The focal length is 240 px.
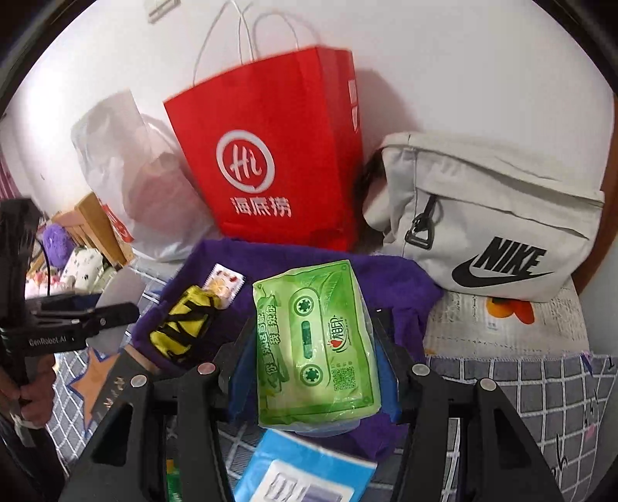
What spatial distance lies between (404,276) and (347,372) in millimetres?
193

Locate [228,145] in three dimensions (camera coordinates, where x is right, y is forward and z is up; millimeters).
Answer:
(-103, 248, 142)

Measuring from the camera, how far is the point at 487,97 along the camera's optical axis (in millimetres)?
197

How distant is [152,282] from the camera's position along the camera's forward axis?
14.55 inches

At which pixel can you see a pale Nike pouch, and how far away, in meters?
[490,224], 0.193 meters

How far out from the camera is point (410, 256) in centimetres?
26.3

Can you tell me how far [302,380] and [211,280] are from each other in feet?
0.951

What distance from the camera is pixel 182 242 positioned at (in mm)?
368

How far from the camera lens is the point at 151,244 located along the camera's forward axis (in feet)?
1.136

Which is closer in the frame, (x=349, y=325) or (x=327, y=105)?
(x=349, y=325)

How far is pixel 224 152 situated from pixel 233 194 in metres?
0.065

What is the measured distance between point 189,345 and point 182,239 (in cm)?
20.2

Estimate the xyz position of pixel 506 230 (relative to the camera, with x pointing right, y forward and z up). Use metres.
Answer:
(0.201, 0.187, 0.033)

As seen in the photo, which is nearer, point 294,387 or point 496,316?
point 294,387

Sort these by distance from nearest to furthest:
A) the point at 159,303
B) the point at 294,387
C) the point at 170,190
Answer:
the point at 294,387 → the point at 159,303 → the point at 170,190

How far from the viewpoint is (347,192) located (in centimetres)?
27.3

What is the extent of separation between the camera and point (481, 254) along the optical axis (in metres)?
0.211

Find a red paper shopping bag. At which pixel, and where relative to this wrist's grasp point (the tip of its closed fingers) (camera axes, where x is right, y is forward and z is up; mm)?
(278, 154), offset (-40, 110, 155)

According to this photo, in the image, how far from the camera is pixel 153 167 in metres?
0.300
